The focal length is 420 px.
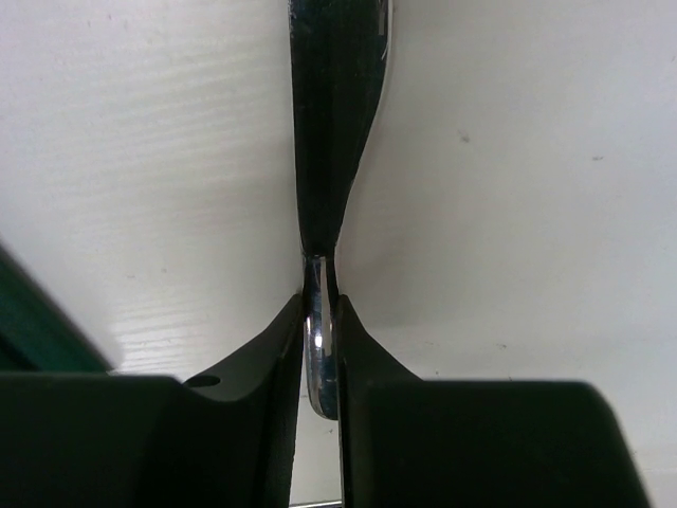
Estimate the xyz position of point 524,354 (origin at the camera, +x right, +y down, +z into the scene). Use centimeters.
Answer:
(8.3, 4.2, 18.5)

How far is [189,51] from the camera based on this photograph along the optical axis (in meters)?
0.093

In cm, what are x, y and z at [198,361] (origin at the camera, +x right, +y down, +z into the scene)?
(-5.8, 4.2, 17.1)

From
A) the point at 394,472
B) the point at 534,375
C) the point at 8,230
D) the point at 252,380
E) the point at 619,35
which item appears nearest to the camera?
the point at 394,472

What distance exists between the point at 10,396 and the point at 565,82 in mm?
123

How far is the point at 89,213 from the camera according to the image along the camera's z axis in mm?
120

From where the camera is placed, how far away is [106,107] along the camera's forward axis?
10.0 cm

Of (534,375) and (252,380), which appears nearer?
(252,380)

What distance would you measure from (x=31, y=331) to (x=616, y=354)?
0.790 ft

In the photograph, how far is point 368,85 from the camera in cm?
9.6

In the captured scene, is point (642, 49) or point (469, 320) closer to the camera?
point (642, 49)

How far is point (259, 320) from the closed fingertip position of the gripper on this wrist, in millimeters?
25

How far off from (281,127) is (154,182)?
39 mm

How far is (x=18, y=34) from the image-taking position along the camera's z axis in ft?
0.290

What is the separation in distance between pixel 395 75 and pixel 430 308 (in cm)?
8.9

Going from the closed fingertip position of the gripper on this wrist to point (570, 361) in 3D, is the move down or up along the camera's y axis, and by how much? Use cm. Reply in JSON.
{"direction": "down", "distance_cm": 3.1}

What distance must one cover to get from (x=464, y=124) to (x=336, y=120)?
0.035 metres

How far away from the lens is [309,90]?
0.096 meters

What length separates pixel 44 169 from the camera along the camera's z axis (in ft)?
0.359

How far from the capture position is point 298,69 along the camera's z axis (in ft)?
0.304

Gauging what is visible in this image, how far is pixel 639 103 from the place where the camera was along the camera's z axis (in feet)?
0.356

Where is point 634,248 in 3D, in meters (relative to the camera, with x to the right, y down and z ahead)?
(0.104, -0.004, 0.144)

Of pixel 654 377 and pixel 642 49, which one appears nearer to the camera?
pixel 642 49

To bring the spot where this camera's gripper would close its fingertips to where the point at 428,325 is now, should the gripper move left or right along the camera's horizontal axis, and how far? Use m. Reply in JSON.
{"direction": "right", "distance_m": 0.042}

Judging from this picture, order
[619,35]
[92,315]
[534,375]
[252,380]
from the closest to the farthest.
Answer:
[252,380]
[619,35]
[92,315]
[534,375]

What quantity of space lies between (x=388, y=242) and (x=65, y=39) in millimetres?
98

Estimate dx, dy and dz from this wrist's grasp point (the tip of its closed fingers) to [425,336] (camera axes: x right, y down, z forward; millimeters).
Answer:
(42, 15, 21)
